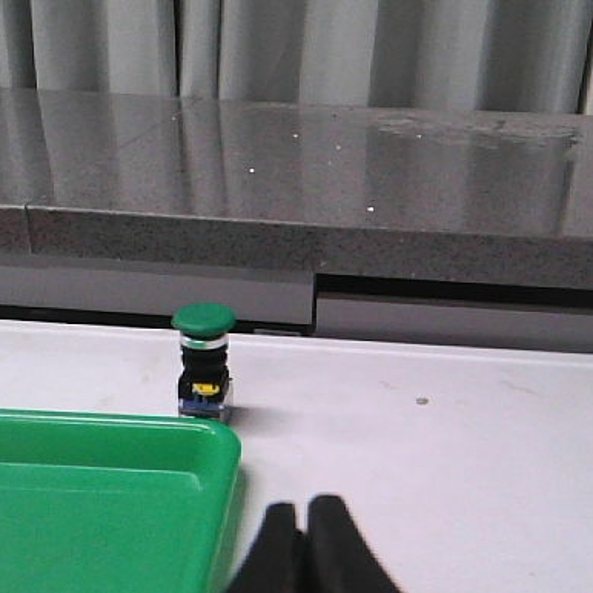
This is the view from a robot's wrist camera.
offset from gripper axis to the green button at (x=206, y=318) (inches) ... left by 2.3; down by 2.8
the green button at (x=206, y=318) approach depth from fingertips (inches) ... 13.5
